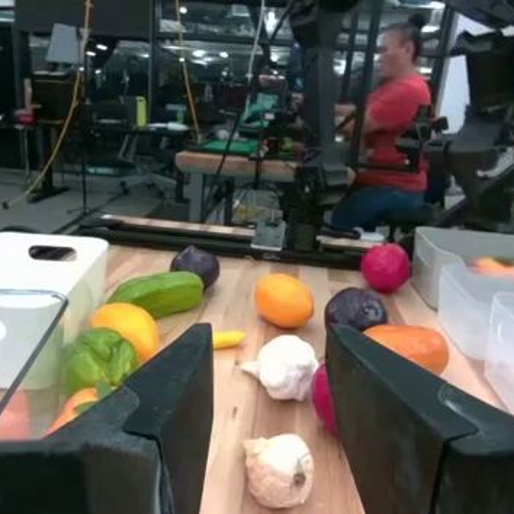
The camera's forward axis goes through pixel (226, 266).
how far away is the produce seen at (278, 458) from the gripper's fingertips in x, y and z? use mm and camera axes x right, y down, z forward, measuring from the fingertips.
(22, 101, 187)
